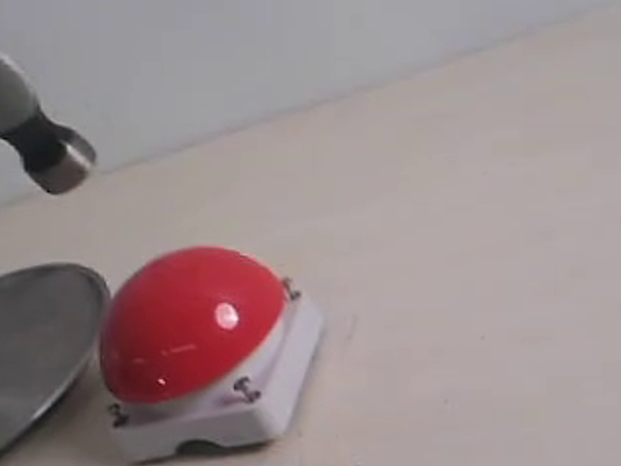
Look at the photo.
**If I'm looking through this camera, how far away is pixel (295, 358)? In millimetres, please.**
432 mm

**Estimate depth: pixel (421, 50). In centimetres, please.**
69.2 cm

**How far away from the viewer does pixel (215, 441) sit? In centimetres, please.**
42.3 cm

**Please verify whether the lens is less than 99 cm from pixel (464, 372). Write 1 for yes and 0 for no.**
1

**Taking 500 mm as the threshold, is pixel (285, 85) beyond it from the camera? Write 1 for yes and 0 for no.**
1

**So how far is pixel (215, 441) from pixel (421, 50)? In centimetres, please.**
36.8 cm

